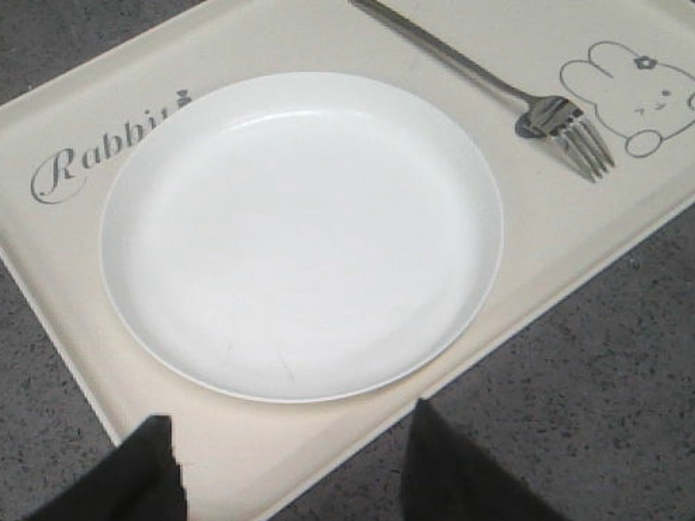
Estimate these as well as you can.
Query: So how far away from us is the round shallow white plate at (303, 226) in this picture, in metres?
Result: Approximately 0.33 metres
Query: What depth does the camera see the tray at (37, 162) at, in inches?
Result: Approximately 14 inches
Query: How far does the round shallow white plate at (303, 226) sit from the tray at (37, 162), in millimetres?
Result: Approximately 150 millimetres
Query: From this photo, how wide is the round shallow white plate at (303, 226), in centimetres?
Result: Approximately 18 centimetres
